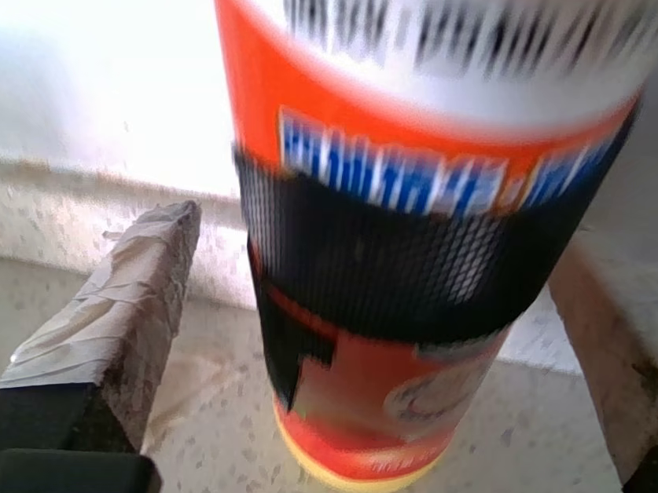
Question: Give me the range from the camera to the point at column 60, row 0.
Options: 13 centimeters | 24 centimeters
Answer: 13 centimeters

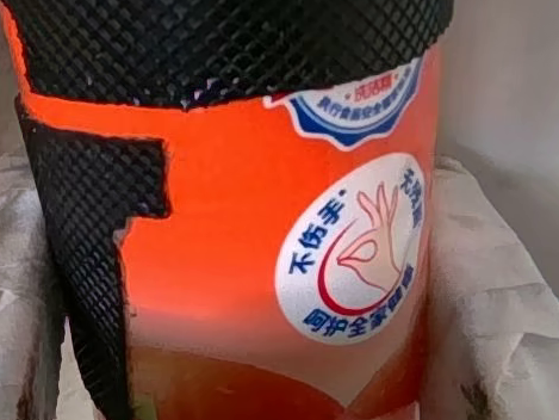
Question: Give me the range from the camera to the point at column 471, row 134.
Options: 3 centimeters | 13 centimeters | 6 centimeters
Answer: 13 centimeters

